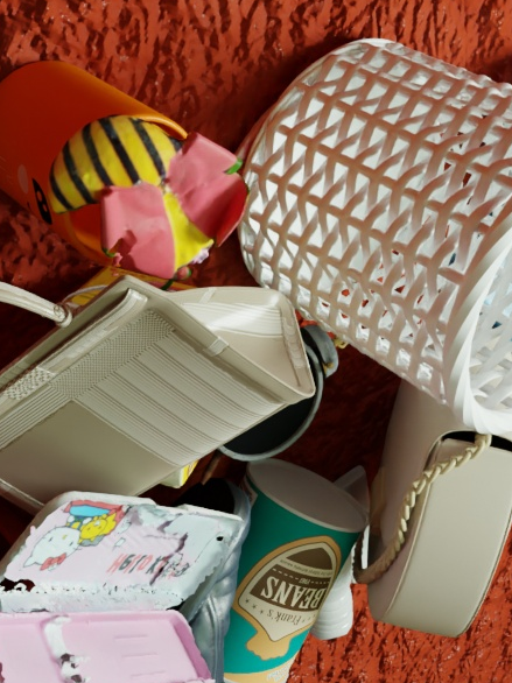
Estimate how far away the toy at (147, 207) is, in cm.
49.6
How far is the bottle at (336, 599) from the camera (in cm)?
90.4
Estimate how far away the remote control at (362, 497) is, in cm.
92.9
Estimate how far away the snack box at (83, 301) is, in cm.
63.5
